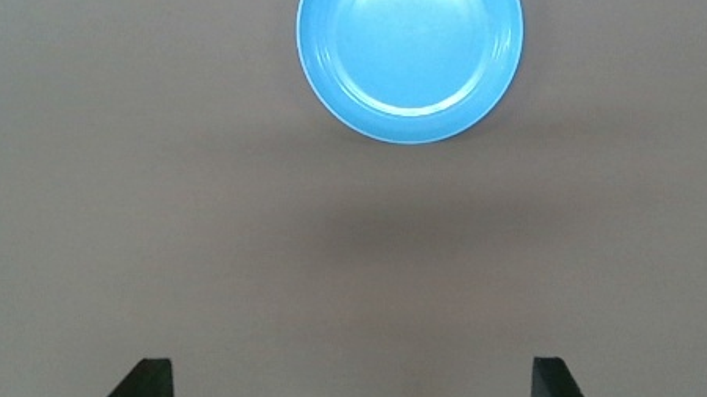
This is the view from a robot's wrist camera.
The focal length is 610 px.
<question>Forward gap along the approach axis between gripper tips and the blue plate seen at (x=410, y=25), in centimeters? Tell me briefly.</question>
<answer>Close to 39.3 centimeters.</answer>
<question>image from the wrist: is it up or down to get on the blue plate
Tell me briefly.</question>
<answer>Camera frame says up.</answer>
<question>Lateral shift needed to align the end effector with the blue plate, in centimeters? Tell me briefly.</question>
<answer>2.6 centimeters right.</answer>
